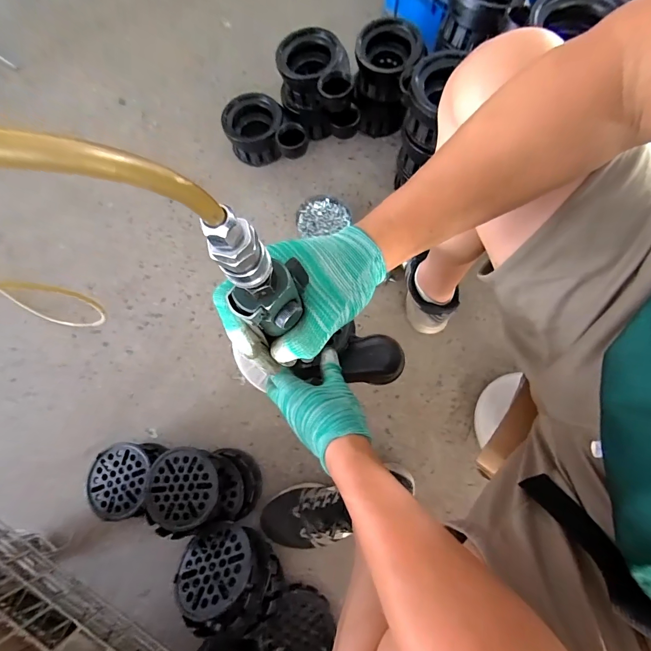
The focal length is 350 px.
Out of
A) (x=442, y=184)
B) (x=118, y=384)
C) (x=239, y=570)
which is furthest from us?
(x=118, y=384)

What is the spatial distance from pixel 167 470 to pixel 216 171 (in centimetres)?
71.3

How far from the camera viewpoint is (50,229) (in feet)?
2.74

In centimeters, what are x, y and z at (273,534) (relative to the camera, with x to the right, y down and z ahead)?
(-9.5, 37.9, 63.0)

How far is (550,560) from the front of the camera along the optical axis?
30.9 cm

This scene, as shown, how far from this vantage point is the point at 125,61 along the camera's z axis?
96.2 cm

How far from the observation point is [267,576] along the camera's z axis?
22.83 inches

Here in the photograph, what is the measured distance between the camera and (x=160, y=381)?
0.76 m

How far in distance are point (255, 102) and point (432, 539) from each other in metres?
0.94

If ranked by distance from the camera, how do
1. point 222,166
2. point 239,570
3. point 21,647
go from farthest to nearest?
point 222,166 → point 239,570 → point 21,647

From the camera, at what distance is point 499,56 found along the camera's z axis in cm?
33.1

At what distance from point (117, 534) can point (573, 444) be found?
2.572 ft

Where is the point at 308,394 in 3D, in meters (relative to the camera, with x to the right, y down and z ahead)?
(-0.019, 0.076, 0.381)

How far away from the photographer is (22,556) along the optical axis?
19.91 inches

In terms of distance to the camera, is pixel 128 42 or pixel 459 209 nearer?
pixel 459 209

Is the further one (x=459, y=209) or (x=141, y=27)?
(x=141, y=27)

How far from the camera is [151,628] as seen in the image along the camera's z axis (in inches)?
24.61

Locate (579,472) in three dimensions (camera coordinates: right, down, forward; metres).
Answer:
(0.243, 0.141, 0.333)

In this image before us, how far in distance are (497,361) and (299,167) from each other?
25.95 inches

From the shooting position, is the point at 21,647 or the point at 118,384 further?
the point at 118,384

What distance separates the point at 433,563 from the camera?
0.772 ft

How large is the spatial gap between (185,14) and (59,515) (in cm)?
133.1

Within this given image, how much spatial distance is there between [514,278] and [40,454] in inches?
36.07
